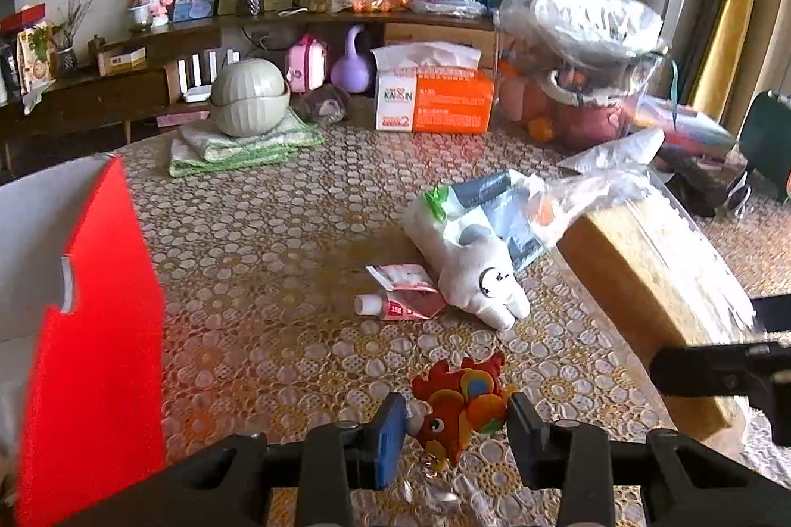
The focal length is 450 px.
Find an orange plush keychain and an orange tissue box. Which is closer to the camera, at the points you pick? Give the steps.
Orange plush keychain: at (468, 398), depth ≈ 14.0 cm
Orange tissue box: at (435, 100), depth ≈ 46.1 cm
Depths: 14.0 < 46.1
Answer: orange plush keychain
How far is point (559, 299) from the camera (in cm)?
30.2
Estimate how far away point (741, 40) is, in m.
1.190
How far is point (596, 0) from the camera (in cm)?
41.0
